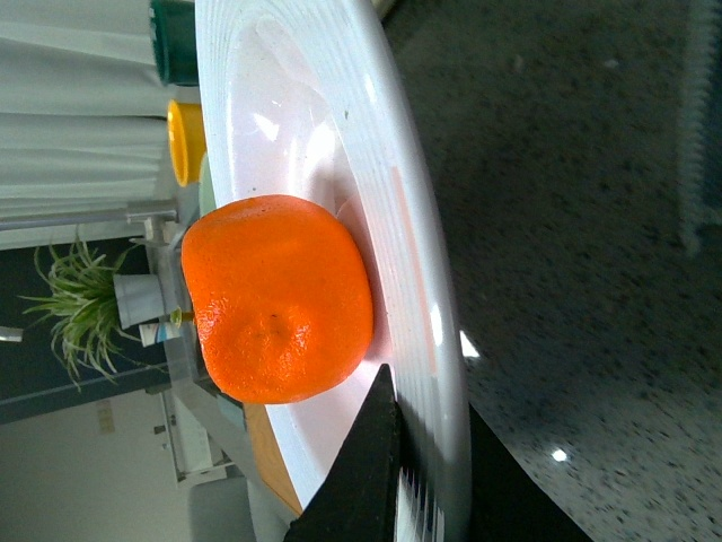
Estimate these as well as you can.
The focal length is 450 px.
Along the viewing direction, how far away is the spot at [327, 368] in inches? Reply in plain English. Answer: From the lens, the spot at [327, 368] is about 5.3 inches away.
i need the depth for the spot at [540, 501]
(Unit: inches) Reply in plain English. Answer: The spot at [540, 501] appears at a camera distance of 2.5 inches.
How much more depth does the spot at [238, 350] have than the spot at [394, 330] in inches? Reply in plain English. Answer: The depth of the spot at [238, 350] minus the depth of the spot at [394, 330] comes out to 2.0 inches.
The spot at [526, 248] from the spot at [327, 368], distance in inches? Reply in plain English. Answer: From the spot at [526, 248] to the spot at [327, 368] it is 3.6 inches.
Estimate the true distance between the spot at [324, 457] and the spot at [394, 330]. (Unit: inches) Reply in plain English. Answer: The estimated distance from the spot at [394, 330] to the spot at [324, 457] is 4.8 inches.
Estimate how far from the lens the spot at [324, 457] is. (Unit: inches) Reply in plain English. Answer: From where the picture was taken, the spot at [324, 457] is about 7.1 inches away.
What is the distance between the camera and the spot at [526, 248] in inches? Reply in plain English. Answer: In camera coordinates, the spot at [526, 248] has a depth of 6.8 inches.
